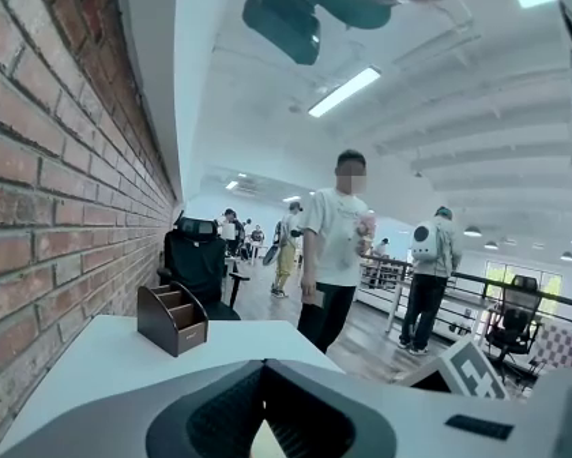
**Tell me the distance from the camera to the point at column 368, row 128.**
11.6ft

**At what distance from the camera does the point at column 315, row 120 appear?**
11.4ft

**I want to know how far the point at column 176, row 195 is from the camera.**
7.3ft

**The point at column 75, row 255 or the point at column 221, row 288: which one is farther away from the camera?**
the point at column 221, row 288

